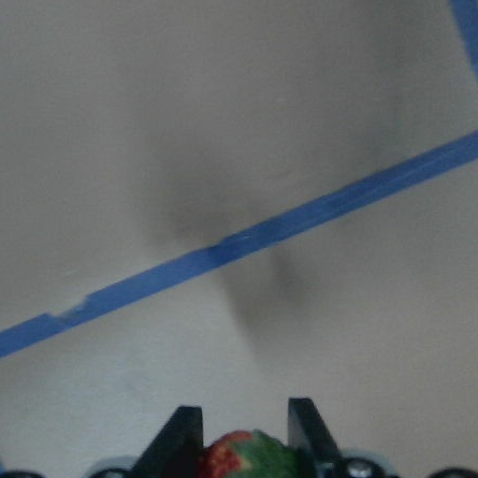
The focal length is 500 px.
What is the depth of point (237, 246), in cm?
19.2
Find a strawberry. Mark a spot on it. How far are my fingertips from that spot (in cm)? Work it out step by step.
Where the fingertips would meet: pixel (240, 429), depth: about 16.0 cm
Strawberry: pixel (247, 468), depth: about 12.5 cm
Ahead = object depth - fingertip depth = 12.5 - 16.0 = -3.5 cm
Right of the fingertips: about -0.1 cm
Down from the fingertips: about -0.3 cm
Straight-line distance = sqrt(ahead^2 + right^2 + down^2) = sqrt((-3.5)^2 + (-0.1)^2 + (-0.3)^2) = 3.5 cm
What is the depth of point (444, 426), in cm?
20.7
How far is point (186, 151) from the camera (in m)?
0.185
